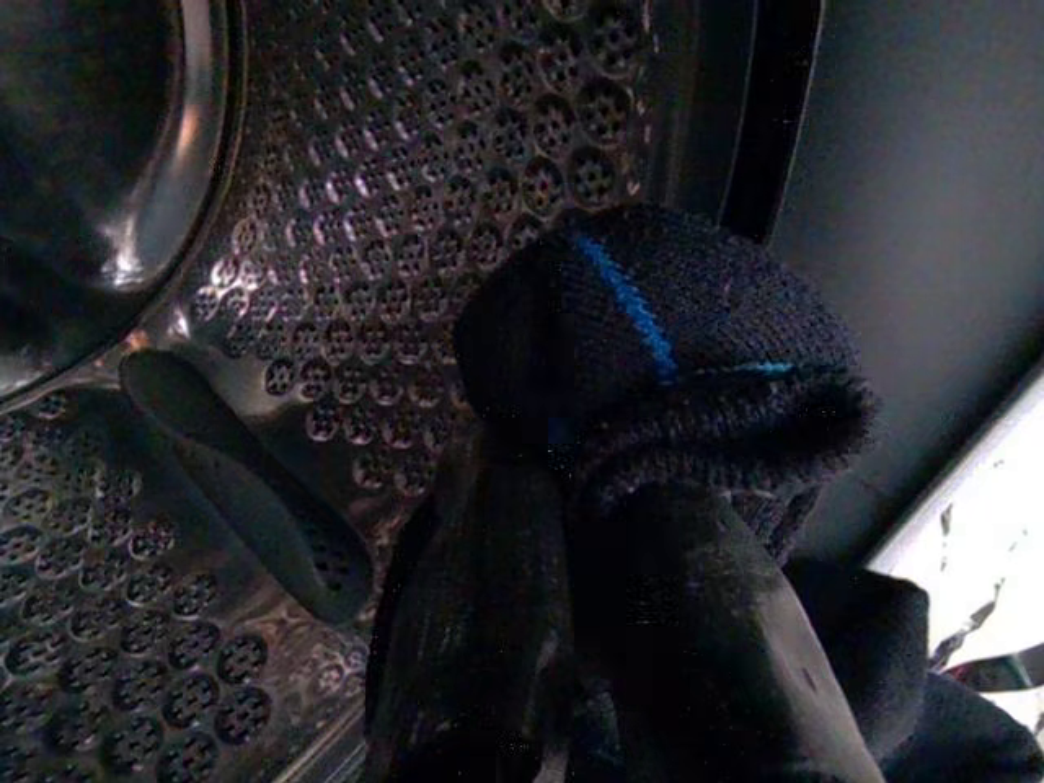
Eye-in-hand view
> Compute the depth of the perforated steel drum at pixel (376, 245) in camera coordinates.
404 mm
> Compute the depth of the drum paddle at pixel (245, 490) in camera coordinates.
367 mm
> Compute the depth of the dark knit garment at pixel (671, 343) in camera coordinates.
73 mm
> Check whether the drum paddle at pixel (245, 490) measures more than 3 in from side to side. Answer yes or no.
no
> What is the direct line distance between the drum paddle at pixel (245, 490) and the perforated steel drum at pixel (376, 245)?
162 mm
